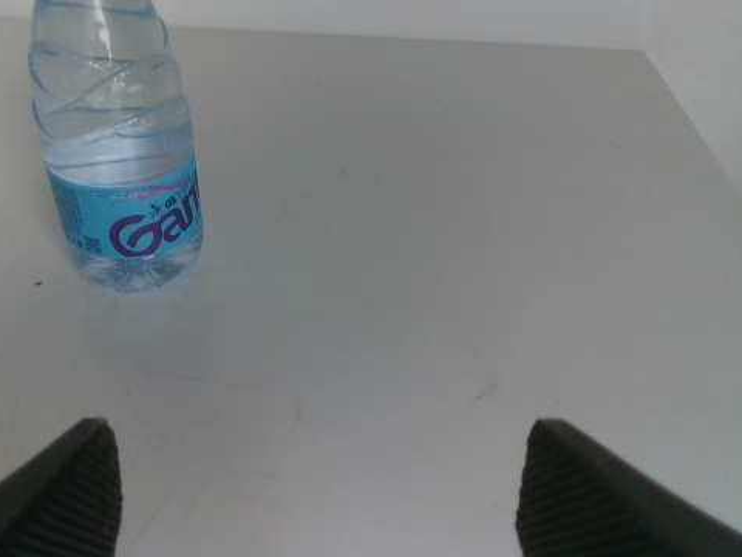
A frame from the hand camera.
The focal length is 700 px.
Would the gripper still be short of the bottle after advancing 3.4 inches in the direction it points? yes
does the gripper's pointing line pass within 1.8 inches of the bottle no
